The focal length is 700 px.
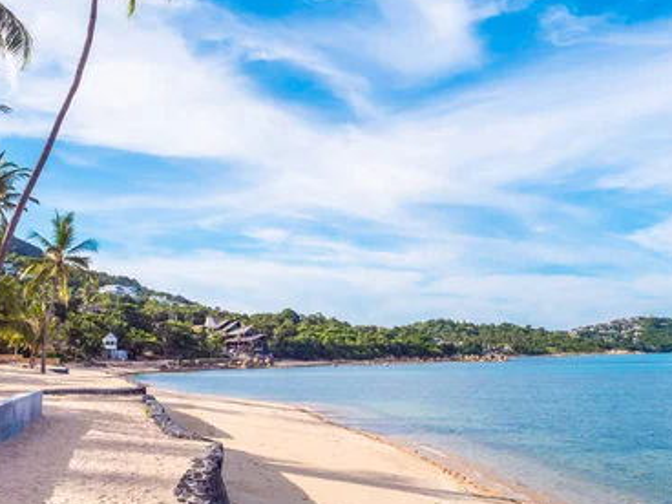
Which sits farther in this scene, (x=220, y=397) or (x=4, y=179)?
(x=220, y=397)

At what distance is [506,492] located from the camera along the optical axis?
15.8 m

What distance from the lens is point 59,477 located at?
27.4 ft

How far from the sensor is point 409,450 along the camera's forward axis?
21.3 m

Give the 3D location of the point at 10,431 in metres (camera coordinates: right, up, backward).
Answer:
(-4.98, -2.73, -10.60)

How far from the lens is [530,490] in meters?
16.3

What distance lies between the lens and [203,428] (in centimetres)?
2051

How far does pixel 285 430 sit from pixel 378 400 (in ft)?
64.1

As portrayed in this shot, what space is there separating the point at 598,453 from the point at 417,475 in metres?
8.40

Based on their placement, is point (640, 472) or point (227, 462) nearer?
point (227, 462)

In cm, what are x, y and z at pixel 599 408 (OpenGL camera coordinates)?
(1399, -823, -3885)

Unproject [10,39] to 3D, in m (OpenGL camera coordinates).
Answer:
(-7.72, 5.02, -15.72)

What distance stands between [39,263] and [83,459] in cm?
2845

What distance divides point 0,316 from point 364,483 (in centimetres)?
2491

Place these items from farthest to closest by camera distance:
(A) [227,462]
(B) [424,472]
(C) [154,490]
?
(B) [424,472] > (A) [227,462] > (C) [154,490]

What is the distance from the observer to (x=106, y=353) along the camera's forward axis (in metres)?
72.4

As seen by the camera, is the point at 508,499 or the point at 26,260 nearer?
the point at 508,499

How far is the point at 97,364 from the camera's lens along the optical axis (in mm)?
64315

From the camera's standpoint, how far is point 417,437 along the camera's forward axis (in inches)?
979

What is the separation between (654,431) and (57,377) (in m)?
25.3

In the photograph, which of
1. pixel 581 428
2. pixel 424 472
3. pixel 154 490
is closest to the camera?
pixel 154 490

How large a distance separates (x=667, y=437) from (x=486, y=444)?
7.84 metres

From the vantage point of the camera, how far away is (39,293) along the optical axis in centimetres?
3742
